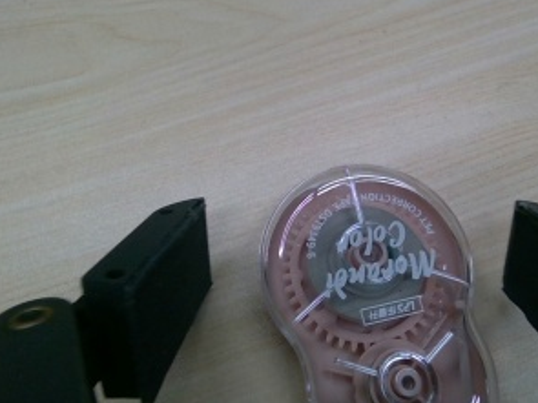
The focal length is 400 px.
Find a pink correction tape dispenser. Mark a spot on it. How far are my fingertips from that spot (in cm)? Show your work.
Where the fingertips would meet: pixel (356, 228), depth ≈ 11.4 cm
Pink correction tape dispenser: pixel (367, 268), depth ≈ 9.6 cm
Ahead = object depth - fingertip depth = 9.6 - 11.4 = -1.8 cm
Right of the fingertips ≈ 0.1 cm
Down from the fingertips ≈ 0.9 cm
Distance = √(ahead² + right² + down²) = √((-1.8)² + 0.1² + 0.9²) = 2.0 cm
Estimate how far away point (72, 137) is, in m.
0.12
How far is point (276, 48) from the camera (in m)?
0.14
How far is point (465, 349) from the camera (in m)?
0.09
